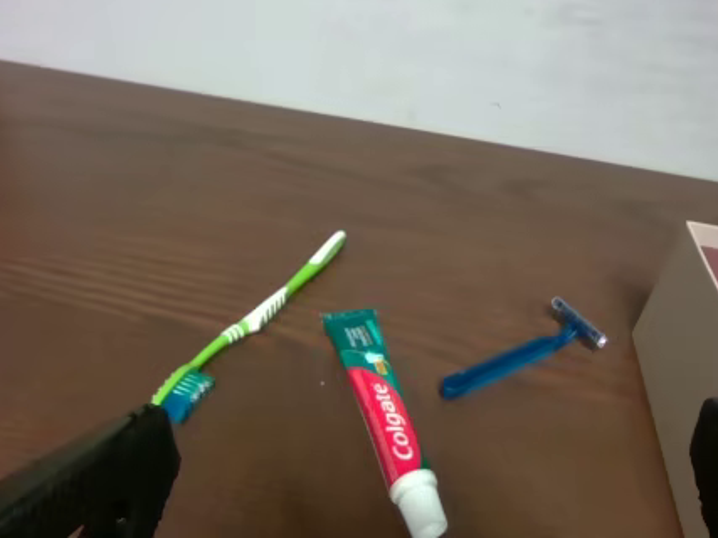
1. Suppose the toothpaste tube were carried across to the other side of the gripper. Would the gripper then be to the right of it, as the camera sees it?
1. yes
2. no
2.
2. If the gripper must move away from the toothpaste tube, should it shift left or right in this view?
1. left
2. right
2.
